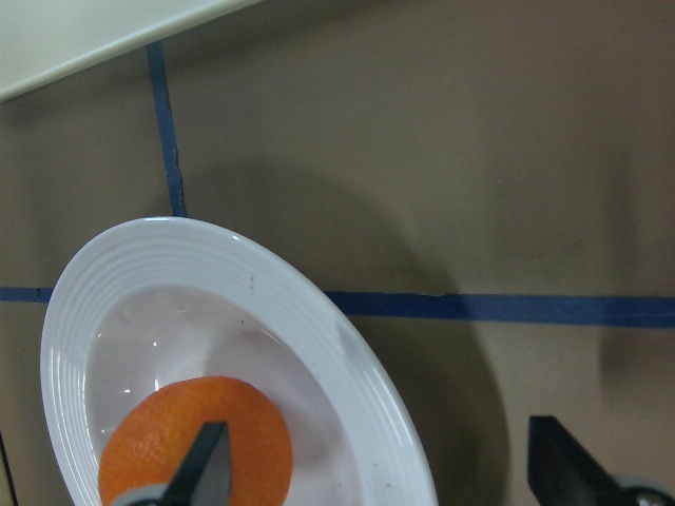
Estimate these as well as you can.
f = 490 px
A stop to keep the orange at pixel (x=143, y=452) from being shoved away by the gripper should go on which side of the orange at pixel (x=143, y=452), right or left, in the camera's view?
left
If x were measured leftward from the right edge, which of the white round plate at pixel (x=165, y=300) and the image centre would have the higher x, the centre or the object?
the object
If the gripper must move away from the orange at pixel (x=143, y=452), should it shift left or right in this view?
right
